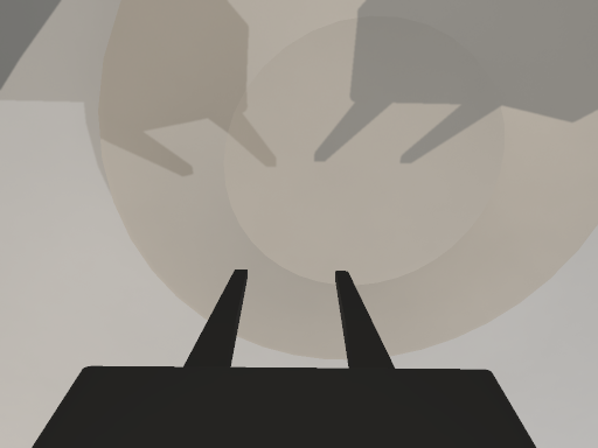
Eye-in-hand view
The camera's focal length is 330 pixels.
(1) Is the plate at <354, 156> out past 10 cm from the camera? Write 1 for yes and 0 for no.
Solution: 1
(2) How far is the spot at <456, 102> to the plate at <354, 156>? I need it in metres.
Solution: 0.06 m
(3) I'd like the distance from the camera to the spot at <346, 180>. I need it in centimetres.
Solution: 18 cm
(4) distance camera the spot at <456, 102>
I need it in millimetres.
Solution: 161 mm
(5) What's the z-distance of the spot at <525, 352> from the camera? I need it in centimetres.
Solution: 26 cm
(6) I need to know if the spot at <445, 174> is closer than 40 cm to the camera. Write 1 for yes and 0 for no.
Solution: 1
